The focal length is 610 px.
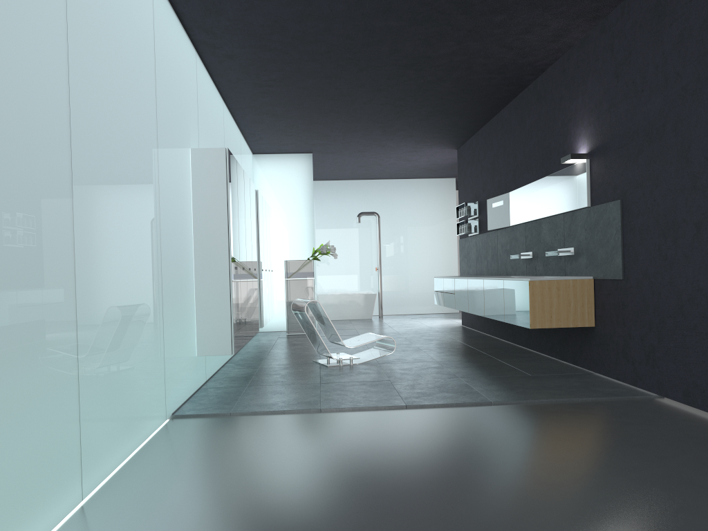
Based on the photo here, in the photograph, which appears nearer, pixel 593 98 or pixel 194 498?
pixel 194 498

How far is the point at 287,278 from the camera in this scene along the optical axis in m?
12.2

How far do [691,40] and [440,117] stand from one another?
222 inches

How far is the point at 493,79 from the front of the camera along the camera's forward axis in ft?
27.5

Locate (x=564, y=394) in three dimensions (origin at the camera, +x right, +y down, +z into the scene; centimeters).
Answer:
(198, 109, 577)

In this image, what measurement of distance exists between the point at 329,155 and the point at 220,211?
23.8 ft

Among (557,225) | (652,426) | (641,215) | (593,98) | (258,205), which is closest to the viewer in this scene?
(652,426)

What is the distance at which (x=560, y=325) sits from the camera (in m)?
6.79

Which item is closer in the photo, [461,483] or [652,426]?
[461,483]

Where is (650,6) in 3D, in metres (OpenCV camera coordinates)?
(2.68, -2.46, 5.54)

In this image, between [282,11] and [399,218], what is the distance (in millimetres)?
11207

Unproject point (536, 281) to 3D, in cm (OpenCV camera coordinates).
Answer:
(202, 2, 677)

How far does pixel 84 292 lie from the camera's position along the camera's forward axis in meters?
3.46

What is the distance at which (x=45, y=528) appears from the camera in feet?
9.50

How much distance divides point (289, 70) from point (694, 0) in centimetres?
459

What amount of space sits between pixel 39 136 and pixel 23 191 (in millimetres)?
336

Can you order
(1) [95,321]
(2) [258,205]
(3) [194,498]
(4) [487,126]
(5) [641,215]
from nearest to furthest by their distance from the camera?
(3) [194,498], (1) [95,321], (5) [641,215], (2) [258,205], (4) [487,126]

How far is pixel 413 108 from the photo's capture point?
32.0 ft

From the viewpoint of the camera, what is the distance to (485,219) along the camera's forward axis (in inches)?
439

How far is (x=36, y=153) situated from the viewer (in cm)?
291

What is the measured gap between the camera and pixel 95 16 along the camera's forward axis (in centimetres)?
376

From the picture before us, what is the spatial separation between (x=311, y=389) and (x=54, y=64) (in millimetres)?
4082
